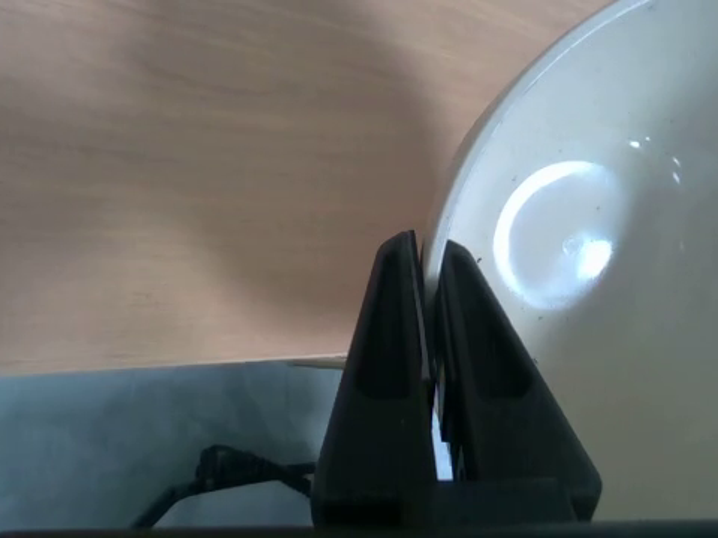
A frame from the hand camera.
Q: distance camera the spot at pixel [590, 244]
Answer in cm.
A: 15.7
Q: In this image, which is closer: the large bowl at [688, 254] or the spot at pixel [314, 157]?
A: large bowl at [688, 254]
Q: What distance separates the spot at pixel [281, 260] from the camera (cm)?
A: 18.8
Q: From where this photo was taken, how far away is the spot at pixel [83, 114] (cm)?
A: 16.6
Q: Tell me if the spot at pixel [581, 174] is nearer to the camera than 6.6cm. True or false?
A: False
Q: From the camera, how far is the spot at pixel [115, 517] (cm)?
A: 83.0
